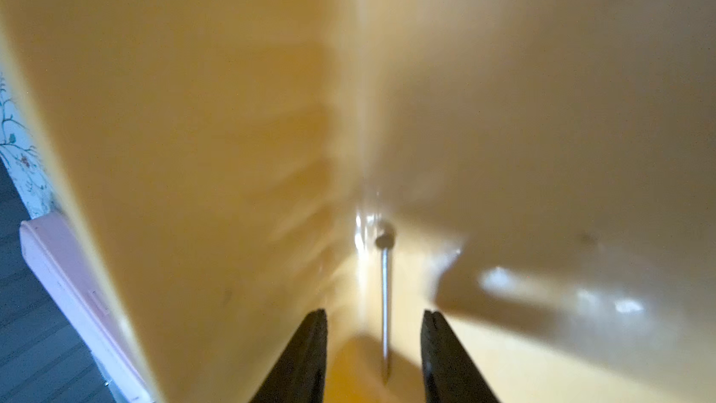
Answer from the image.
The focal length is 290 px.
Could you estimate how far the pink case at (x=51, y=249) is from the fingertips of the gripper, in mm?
346
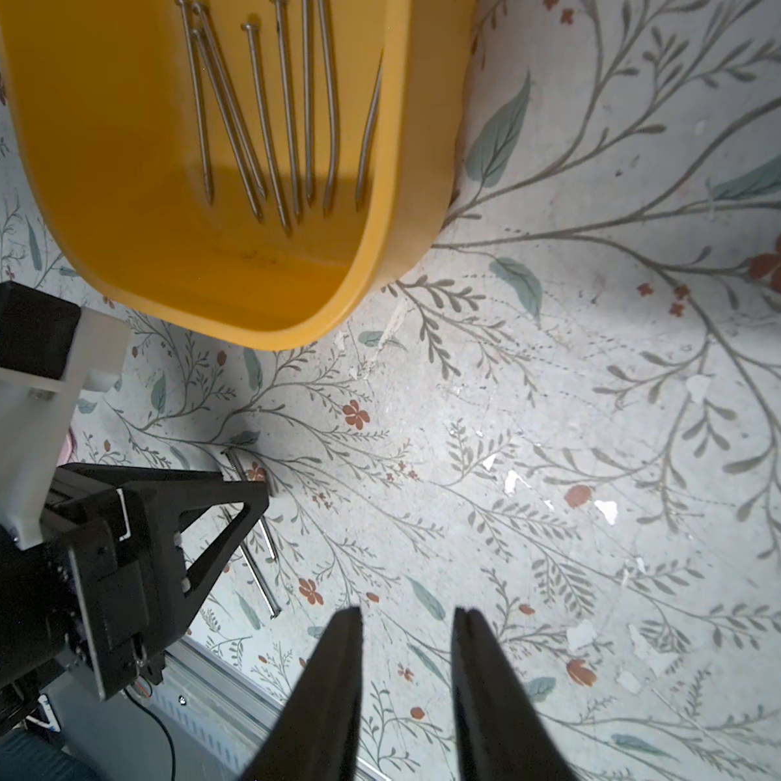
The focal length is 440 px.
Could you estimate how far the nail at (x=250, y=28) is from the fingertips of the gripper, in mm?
205
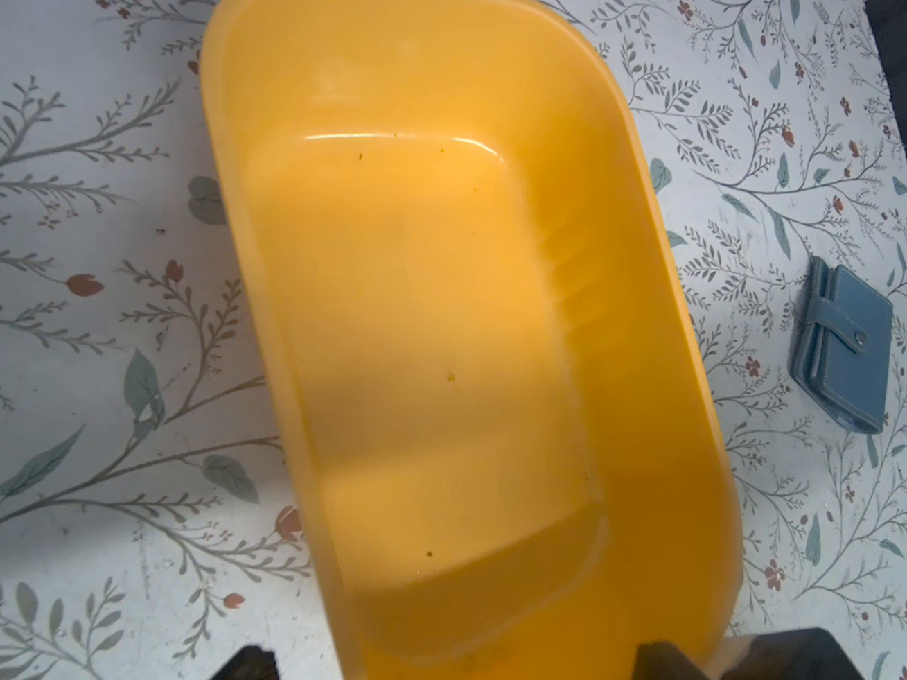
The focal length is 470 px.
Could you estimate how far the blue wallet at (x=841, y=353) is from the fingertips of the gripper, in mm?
379
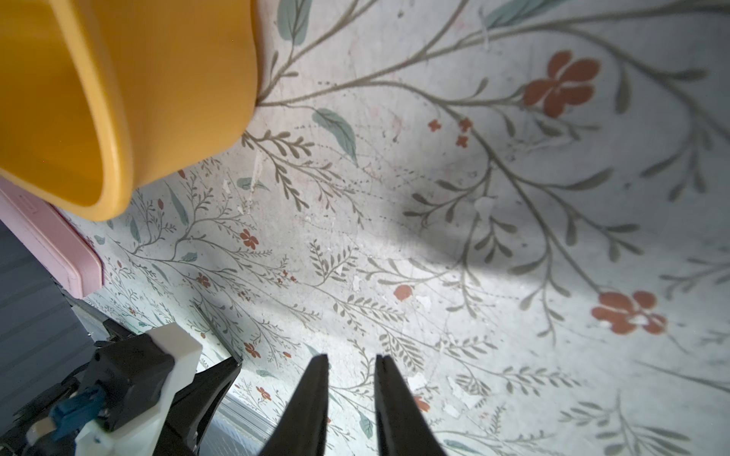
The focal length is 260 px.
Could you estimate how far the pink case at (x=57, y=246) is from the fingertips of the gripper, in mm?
400
